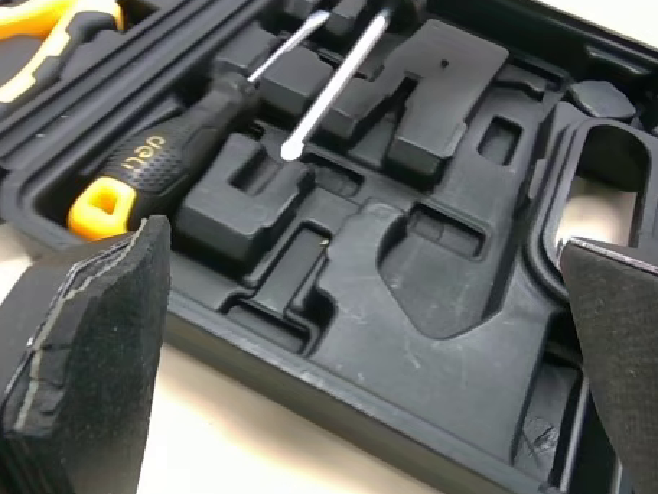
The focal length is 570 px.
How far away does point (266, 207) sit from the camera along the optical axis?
0.194 meters

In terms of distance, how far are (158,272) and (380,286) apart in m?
0.104

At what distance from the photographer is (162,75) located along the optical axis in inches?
8.48

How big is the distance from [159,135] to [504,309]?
13.1 centimetres

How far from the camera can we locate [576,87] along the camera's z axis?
27.8cm

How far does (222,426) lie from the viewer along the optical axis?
163 millimetres

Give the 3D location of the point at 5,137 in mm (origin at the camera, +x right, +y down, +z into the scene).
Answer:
(-102, -34, 180)

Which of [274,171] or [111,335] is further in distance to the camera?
[274,171]

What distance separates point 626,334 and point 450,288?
0.394 feet

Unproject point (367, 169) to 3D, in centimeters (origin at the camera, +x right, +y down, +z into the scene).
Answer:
(1.5, -3.0, 22.8)

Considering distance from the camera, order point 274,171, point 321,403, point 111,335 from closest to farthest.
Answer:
point 111,335 < point 321,403 < point 274,171

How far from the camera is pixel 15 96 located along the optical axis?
0.642 ft

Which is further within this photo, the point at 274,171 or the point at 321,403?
the point at 274,171

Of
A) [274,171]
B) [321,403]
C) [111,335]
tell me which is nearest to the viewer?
[111,335]

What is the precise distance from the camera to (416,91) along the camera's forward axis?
0.251 metres

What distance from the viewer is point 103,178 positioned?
18.1 cm

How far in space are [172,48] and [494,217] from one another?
0.462 ft

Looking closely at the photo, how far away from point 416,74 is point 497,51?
5.3 centimetres

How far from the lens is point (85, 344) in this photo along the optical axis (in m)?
0.061

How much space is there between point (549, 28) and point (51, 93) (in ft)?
0.775

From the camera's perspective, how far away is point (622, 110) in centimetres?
27.3

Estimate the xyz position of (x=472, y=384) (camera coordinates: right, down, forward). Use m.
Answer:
(0.042, 0.041, 0.165)

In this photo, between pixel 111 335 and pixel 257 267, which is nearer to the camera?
pixel 111 335
